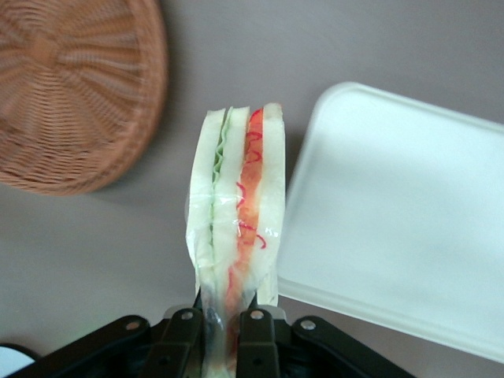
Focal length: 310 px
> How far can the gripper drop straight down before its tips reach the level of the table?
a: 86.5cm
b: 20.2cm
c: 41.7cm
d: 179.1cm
b: 20.2cm
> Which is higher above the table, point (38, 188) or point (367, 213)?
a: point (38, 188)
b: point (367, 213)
a: point (38, 188)
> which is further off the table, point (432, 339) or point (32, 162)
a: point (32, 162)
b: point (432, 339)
a: point (32, 162)
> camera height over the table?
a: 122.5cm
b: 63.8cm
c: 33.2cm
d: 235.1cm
c: 33.2cm
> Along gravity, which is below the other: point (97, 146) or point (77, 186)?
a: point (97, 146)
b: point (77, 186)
a: point (97, 146)
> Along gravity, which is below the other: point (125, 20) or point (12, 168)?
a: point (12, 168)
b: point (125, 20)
b: point (125, 20)
